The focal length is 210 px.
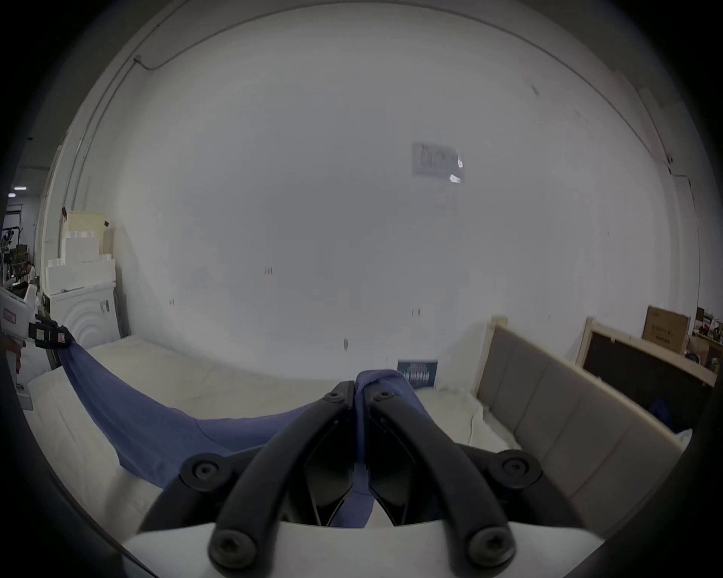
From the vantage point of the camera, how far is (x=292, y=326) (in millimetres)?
848

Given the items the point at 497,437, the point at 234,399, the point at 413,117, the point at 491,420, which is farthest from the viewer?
the point at 413,117

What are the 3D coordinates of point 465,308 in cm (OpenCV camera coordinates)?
(42.8, 7.7, 81.3)

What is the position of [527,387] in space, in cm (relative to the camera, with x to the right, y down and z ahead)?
(48.2, 28.3, 45.7)

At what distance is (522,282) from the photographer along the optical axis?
78.6 cm

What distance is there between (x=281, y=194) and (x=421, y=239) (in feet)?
1.934

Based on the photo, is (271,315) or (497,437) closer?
(497,437)

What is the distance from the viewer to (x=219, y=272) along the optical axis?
0.832 metres

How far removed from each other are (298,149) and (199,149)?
0.620 m

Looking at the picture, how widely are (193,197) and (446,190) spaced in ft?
3.888

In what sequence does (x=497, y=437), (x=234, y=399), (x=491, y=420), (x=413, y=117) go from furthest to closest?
1. (x=413, y=117)
2. (x=234, y=399)
3. (x=491, y=420)
4. (x=497, y=437)

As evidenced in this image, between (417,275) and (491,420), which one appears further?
(417,275)

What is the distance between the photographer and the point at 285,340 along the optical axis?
85.6cm

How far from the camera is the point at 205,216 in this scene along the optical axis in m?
0.800

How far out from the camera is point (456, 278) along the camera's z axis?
799 millimetres

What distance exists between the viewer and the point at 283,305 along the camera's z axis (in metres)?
0.838

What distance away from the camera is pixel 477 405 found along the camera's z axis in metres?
0.619

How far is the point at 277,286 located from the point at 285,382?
1.325 ft

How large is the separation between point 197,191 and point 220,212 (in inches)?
8.83

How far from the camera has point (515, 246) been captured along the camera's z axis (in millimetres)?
768

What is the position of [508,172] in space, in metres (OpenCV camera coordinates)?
(0.660, -0.527, 0.724)

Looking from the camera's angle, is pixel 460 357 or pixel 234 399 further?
pixel 460 357

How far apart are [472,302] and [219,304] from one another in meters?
1.115
